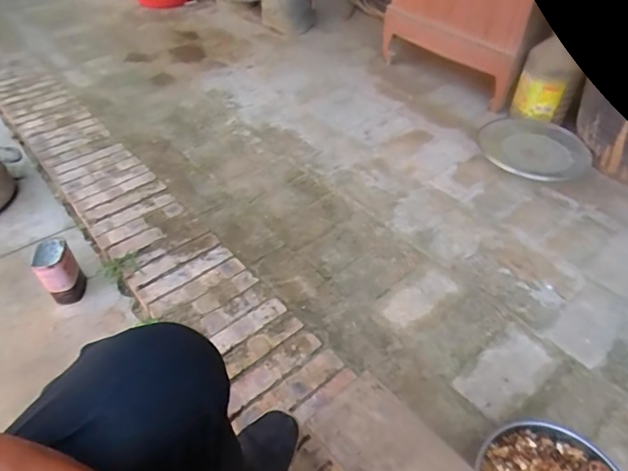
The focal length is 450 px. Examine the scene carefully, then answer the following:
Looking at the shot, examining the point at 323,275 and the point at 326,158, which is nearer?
the point at 323,275

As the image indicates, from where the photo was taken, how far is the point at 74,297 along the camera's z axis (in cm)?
103.8

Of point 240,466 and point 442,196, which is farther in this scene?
point 442,196

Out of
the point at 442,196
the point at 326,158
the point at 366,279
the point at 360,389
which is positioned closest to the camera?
the point at 360,389

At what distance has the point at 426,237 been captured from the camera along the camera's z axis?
1.127m

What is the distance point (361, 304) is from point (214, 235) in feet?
1.378

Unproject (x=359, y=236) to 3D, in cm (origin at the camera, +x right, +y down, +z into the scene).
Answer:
(11.7, 0.4, 113.7)

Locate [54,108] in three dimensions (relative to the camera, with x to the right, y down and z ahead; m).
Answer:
(-0.956, -0.467, 1.635)

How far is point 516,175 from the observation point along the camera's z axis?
4.219 feet

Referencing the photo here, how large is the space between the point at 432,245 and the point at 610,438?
1.694 feet

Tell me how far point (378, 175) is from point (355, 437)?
87.6 centimetres

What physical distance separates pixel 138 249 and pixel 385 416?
75.5 cm

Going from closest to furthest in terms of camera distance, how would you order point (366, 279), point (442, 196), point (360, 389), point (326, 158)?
point (360, 389) < point (366, 279) < point (442, 196) < point (326, 158)

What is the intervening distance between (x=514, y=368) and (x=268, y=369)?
0.474 metres

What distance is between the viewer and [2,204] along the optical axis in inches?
50.93

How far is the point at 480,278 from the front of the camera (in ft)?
3.350

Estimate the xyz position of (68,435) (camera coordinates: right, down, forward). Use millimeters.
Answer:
(-174, 142, 315)

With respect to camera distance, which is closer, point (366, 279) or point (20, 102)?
point (366, 279)

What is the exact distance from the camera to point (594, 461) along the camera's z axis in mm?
663

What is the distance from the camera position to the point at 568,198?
122.7 cm

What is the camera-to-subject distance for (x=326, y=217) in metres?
1.189

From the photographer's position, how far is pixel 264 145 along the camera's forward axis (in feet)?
4.721

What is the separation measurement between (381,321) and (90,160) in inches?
41.57
